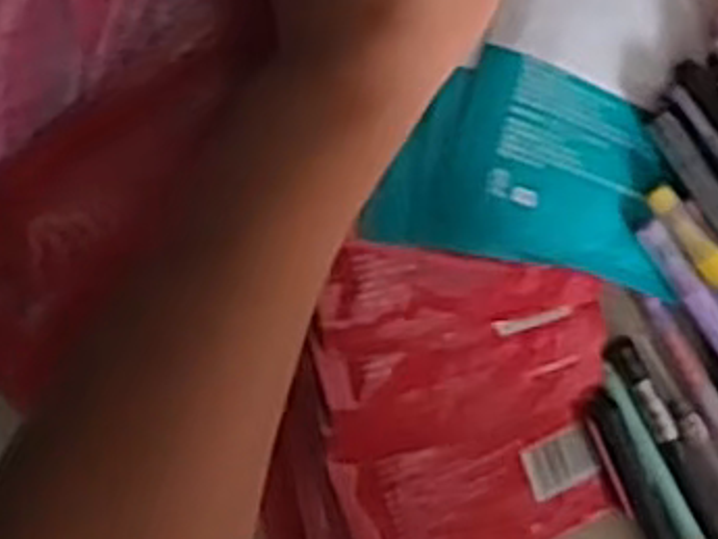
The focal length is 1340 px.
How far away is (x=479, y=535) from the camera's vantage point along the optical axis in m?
0.518

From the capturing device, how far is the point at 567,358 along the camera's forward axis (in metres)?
0.519

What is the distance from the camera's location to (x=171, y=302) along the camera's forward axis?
1.312 feet

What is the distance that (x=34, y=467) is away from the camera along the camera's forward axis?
0.388m

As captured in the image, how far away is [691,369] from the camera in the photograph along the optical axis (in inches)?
20.69

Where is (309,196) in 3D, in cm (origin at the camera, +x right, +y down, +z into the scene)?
(-1.4, -2.2, 40.5)

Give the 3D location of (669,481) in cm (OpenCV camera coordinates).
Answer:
(12.4, 8.5, 53.2)

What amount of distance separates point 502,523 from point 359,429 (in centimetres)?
7.2

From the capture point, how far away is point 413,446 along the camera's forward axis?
50.4 cm

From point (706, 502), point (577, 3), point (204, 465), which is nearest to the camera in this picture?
point (204, 465)

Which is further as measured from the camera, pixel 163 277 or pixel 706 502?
pixel 706 502

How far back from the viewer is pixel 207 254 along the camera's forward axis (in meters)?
0.402

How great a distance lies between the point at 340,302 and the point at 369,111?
0.321 ft

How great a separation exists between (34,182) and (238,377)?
0.139 metres

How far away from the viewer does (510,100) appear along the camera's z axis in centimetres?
47.0

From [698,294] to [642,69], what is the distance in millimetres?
89

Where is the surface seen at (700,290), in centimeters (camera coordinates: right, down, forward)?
(13.0, 0.9, 50.0)

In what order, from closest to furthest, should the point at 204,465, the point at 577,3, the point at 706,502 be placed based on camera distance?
1. the point at 204,465
2. the point at 577,3
3. the point at 706,502

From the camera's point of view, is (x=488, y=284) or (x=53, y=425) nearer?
(x=53, y=425)

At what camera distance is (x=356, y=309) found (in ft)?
1.600

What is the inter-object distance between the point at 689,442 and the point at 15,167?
0.274m

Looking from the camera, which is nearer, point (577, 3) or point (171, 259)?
point (171, 259)

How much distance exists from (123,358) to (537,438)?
0.609ft
